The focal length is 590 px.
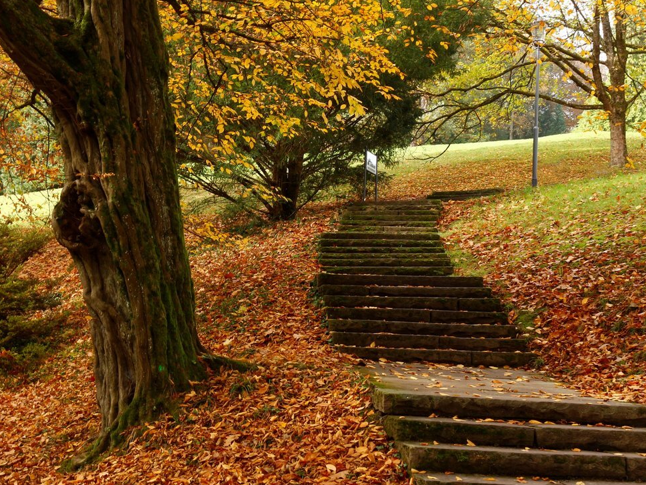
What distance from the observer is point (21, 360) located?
9.53 metres

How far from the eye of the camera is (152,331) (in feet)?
18.9

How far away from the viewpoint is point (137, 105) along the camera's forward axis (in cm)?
593

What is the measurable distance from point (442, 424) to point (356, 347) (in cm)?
314

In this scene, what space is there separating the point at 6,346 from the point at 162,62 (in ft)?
21.8

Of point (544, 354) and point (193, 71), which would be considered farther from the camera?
point (193, 71)

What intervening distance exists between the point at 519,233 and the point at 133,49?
888 cm

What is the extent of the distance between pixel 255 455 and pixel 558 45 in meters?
18.4

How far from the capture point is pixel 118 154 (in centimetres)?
559

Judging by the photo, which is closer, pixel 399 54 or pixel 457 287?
pixel 457 287

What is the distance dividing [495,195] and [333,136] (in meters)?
5.05

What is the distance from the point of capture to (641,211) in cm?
1115

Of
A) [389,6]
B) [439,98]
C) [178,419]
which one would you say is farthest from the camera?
[439,98]

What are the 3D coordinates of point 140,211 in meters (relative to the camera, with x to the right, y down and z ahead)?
(-1.80, -0.30, 5.72)

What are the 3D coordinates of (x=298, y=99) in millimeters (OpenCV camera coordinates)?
(-475, -2732, 11217)

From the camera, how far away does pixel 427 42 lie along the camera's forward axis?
15410 millimetres

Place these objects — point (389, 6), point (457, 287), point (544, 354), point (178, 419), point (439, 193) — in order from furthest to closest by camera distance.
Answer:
point (439, 193) > point (389, 6) > point (457, 287) > point (544, 354) > point (178, 419)

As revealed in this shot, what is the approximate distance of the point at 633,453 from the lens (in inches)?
201

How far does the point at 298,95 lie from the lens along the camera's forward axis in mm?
12704

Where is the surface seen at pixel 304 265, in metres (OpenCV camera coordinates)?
(-0.37, 0.44, 11.46)

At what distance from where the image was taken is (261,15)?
8680 mm

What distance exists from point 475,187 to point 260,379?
55.1ft
